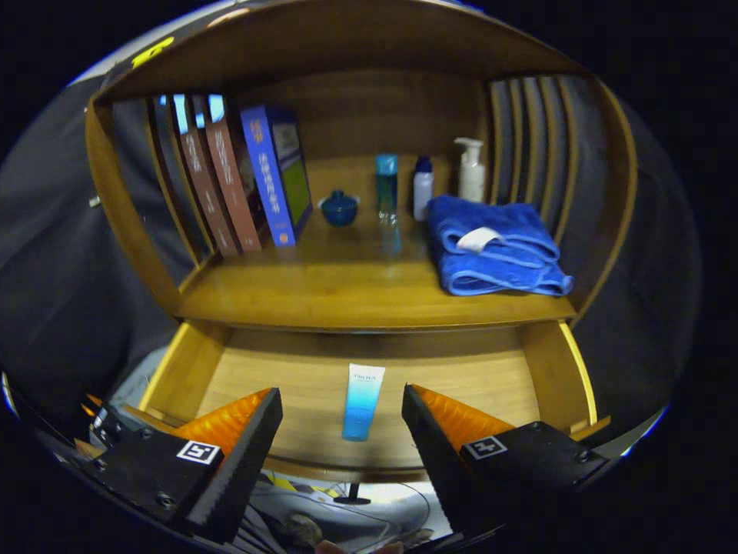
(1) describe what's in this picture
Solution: A fisheye view of a wooden shelf unit holding books, a small blue lidded pot, bottles and folded blue towels, with an open drawer below containing a white-to-blue tube and two black and orange gripper fingers in front.
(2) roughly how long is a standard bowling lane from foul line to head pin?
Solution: It's about 18.3 m, or 60 feet.
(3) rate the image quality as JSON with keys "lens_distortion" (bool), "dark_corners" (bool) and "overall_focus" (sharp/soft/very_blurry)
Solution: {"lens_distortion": true, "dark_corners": true, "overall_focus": "soft"}
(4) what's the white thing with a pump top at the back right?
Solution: a pump bottle
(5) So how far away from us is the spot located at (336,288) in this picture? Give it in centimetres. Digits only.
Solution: 30.2
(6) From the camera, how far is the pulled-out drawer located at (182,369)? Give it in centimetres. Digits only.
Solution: 24.2
